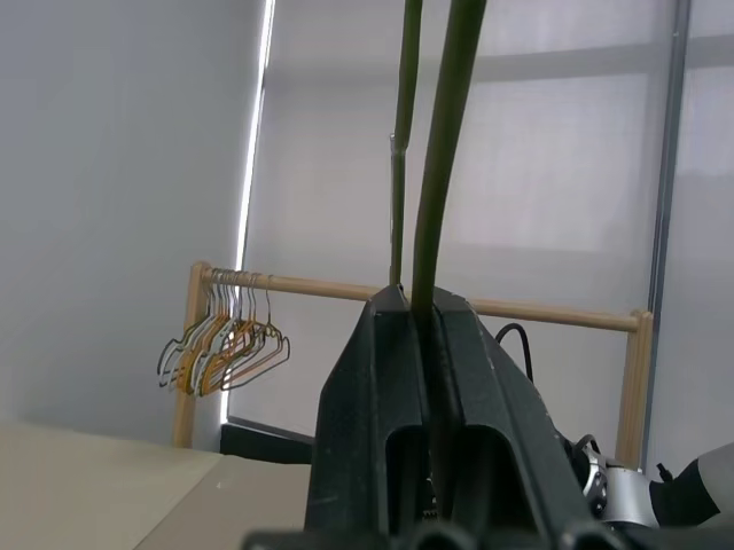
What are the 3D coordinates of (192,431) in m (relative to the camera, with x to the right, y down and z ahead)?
(-0.340, 0.306, 0.874)

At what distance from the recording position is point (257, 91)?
4.585ft

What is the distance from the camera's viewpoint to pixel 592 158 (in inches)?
44.52

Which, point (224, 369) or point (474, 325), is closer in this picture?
point (474, 325)

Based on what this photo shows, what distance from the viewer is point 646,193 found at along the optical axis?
42.48 inches

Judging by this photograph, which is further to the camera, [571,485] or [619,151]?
[619,151]

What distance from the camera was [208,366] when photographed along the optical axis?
773 mm

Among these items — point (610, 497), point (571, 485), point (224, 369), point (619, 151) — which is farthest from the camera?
point (619, 151)

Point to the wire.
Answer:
[442, 173]

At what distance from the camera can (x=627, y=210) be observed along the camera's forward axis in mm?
1095

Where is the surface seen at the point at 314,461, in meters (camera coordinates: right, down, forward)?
(-0.007, 0.026, 0.062)

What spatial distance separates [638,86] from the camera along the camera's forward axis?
1089 millimetres

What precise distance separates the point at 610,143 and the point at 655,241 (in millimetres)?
265

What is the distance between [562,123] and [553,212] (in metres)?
0.232

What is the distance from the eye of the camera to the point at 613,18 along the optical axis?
43.58 inches

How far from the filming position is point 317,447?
63 millimetres

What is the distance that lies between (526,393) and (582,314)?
2.657 feet

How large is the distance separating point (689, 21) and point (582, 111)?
0.280 metres
